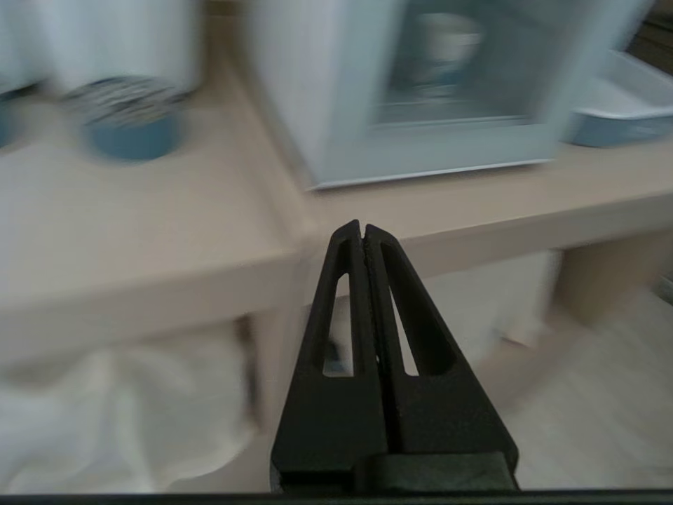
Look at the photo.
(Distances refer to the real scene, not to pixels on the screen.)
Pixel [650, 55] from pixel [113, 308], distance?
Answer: approx. 7.4 feet
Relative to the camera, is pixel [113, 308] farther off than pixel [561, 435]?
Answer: no
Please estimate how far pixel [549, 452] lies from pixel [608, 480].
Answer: approx. 0.5 feet
